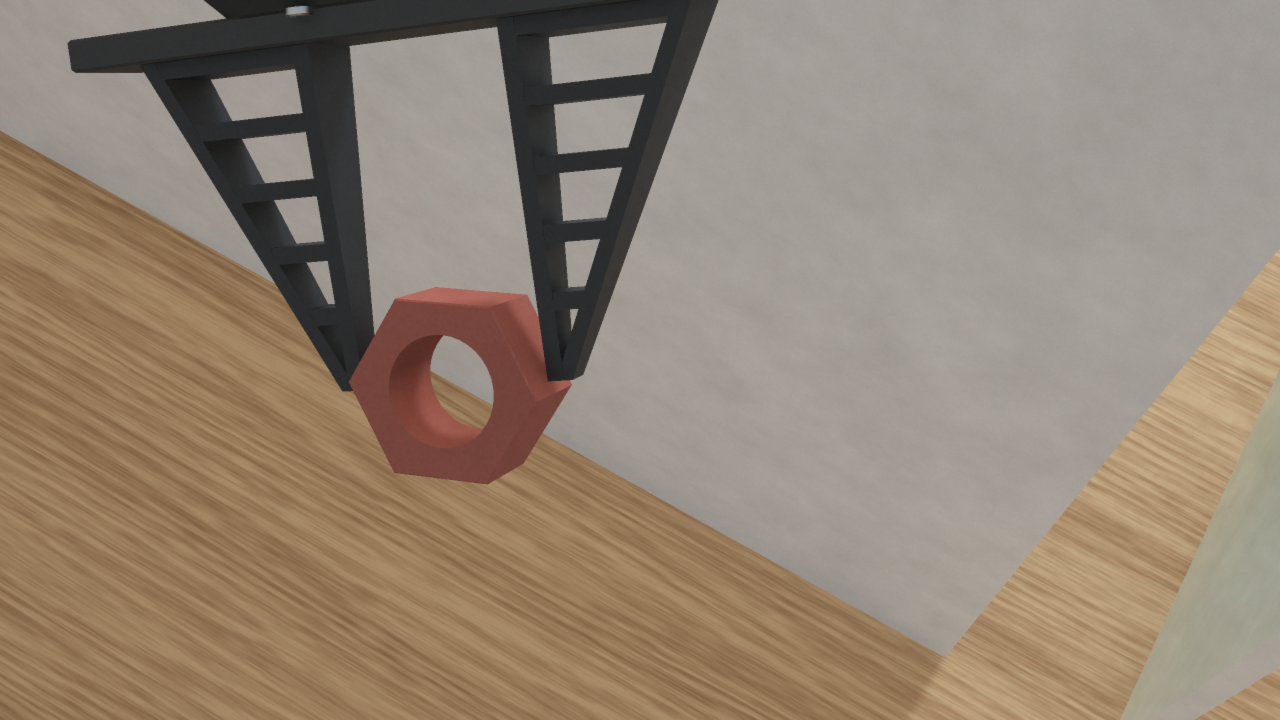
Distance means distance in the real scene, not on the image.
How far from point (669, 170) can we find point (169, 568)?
2.274 feet

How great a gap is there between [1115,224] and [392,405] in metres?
0.555

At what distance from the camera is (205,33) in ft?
0.957

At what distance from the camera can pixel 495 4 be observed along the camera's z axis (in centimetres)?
27.3

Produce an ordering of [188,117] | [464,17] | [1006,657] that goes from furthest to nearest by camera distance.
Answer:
[1006,657], [188,117], [464,17]

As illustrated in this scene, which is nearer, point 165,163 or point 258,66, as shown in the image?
point 258,66

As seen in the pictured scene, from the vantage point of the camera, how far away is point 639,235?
104.9cm

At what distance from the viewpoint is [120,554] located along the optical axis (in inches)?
56.05

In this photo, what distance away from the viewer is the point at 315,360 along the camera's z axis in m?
1.504

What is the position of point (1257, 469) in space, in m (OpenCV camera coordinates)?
(0.522, 0.093, 1.380)

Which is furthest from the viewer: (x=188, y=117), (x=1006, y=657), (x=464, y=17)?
(x=1006, y=657)

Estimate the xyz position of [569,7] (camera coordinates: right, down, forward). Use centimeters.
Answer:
(-1.2, -5.8, 27.0)

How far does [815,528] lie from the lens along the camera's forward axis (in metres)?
1.315

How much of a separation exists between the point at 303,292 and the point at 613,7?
8.1 centimetres

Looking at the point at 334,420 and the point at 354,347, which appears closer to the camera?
the point at 354,347

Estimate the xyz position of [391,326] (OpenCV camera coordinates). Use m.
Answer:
(-0.044, -0.006, 0.292)

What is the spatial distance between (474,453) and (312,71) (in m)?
0.074

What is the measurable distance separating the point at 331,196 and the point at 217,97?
0.122 ft

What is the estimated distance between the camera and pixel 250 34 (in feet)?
0.947

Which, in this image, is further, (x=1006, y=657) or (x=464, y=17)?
(x=1006, y=657)

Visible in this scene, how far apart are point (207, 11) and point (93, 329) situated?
0.495 metres

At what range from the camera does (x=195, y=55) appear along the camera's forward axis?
11.55 inches

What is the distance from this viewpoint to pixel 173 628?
4.588 ft
